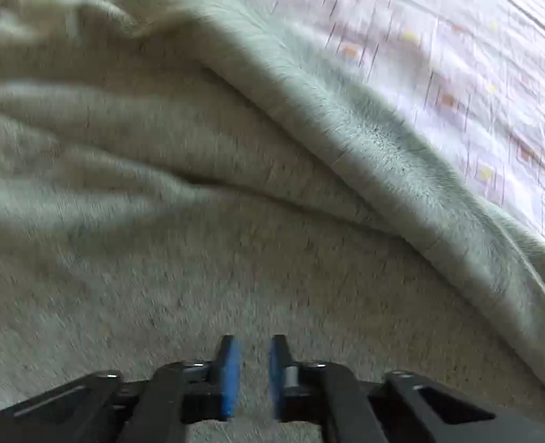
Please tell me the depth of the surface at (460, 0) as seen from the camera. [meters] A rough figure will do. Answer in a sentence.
From where the picture was taken, the surface at (460, 0) is about 0.30 meters away.

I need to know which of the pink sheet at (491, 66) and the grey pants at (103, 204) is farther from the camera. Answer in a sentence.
Of the pink sheet at (491, 66) and the grey pants at (103, 204), the one farther from the camera is the pink sheet.

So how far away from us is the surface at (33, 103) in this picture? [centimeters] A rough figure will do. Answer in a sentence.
The surface at (33, 103) has a depth from the camera of 20 centimeters.

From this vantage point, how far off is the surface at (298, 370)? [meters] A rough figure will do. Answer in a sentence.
Looking through the camera, the surface at (298, 370) is about 0.10 meters away.

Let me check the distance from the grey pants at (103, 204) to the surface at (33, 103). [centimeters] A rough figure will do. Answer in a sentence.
The actual distance between the grey pants at (103, 204) and the surface at (33, 103) is close to 8 centimeters.

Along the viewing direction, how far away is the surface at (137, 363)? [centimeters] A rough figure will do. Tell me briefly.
The surface at (137, 363) is at a depth of 18 centimeters.

